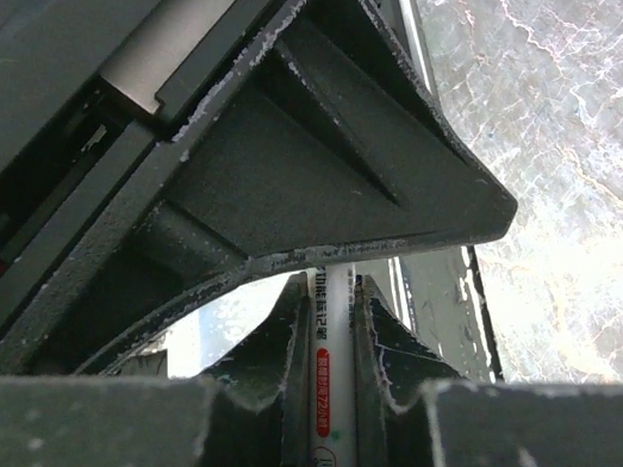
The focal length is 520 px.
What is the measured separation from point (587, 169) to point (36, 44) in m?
0.280

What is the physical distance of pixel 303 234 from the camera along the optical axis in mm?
98

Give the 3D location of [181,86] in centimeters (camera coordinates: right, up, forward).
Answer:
(-2.0, 2.2, 7.9)

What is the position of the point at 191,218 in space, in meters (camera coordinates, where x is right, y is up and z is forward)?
(-0.020, 0.002, 0.087)

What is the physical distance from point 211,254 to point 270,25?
0.130ft

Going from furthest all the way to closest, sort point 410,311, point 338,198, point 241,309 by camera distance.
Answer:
point 241,309 → point 410,311 → point 338,198

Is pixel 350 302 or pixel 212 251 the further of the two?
pixel 350 302

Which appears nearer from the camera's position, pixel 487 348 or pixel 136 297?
pixel 136 297

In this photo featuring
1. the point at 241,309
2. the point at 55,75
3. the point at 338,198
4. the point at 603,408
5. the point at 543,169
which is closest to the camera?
the point at 603,408

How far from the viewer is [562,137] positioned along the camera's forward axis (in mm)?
291

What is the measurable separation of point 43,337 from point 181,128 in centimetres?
3.6

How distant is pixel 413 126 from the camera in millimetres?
114

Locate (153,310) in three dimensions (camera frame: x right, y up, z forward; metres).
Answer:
(-0.026, -0.013, 0.086)

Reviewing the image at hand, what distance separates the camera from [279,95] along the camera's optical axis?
9.8 centimetres

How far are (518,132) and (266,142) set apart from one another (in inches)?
10.40

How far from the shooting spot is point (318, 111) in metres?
0.098

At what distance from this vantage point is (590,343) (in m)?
0.264

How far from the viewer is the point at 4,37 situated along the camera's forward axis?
7.8 cm

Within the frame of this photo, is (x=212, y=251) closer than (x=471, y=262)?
Yes

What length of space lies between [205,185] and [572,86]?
273mm

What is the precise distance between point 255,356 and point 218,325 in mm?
585

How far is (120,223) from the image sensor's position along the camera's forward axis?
0.076 m

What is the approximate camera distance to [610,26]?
0.898 feet
